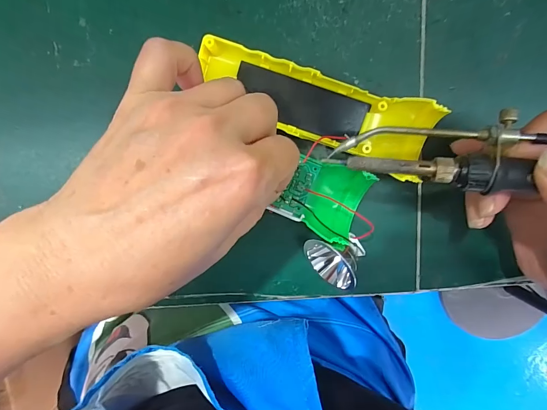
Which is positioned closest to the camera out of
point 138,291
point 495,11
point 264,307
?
point 138,291

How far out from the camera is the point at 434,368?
3.731 ft

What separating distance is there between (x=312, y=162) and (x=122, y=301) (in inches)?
5.29

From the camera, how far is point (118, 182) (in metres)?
0.125

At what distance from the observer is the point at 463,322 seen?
3.583 ft

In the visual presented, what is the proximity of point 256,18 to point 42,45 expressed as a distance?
0.143m

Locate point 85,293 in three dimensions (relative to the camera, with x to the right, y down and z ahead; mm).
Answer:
(-69, 33, 121)

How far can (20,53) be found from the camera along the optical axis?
217 mm

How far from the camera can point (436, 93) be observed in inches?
9.05

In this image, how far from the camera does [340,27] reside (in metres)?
0.220

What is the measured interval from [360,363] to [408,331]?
3.287 feet

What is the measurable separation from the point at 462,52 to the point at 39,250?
0.880 feet

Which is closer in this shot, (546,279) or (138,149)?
(138,149)

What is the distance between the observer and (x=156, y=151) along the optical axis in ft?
0.417

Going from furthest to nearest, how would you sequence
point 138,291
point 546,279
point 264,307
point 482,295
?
point 482,295
point 264,307
point 546,279
point 138,291

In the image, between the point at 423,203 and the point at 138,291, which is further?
the point at 423,203

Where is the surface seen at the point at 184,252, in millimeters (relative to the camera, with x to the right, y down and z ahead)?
(-34, 19, 127)

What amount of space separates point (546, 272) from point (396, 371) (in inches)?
6.83

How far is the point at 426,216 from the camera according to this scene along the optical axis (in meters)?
0.243

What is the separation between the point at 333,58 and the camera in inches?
8.82

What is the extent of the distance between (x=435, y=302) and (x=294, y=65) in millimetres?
1099

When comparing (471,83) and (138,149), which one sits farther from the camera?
(471,83)

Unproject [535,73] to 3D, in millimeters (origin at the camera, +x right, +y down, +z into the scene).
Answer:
(184, -93, 230)
